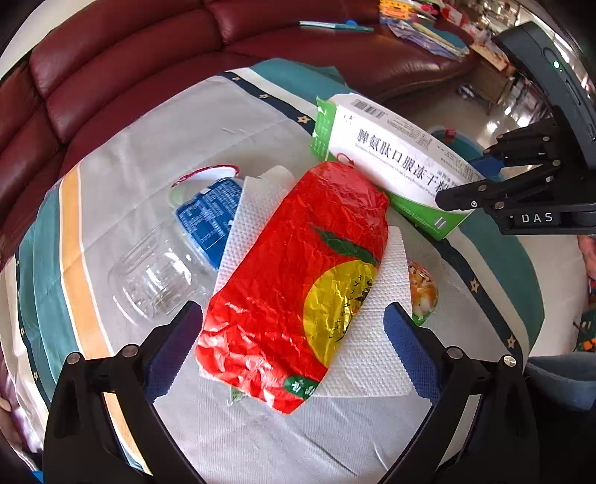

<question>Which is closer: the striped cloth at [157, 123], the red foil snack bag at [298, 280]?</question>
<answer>red foil snack bag</answer>
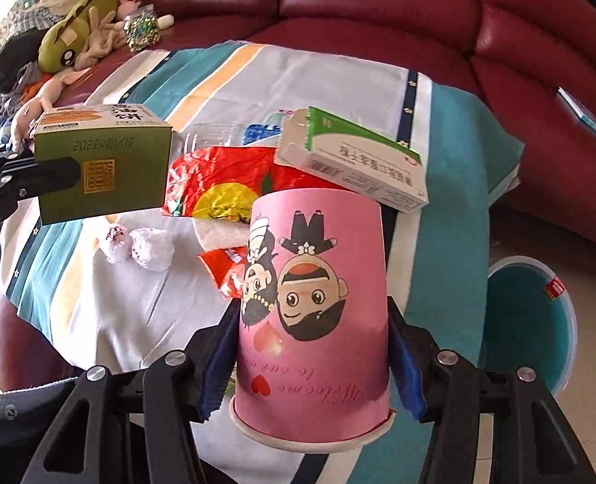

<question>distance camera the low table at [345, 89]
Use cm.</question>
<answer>41.7</answer>
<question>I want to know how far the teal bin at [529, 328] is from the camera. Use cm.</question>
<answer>35.7</answer>
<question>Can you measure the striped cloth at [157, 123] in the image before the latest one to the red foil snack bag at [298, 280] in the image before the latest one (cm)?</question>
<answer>33.8</answer>
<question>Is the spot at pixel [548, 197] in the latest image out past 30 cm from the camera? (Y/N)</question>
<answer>Y</answer>
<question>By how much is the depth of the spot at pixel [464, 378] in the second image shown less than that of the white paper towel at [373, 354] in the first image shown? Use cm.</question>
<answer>5.9</answer>
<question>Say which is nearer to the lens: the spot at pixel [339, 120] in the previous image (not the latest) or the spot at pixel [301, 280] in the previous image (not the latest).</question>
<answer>spot at pixel [301, 280] in the previous image (not the latest)</answer>
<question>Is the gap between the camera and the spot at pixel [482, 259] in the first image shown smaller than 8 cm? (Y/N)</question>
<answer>N</answer>
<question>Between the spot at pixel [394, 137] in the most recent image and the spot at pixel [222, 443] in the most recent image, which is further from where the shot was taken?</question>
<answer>spot at pixel [394, 137] in the most recent image</answer>
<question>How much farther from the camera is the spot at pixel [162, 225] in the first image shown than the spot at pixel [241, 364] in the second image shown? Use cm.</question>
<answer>11.6</answer>
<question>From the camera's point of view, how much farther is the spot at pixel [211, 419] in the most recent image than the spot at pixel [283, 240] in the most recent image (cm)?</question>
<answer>12.5</answer>
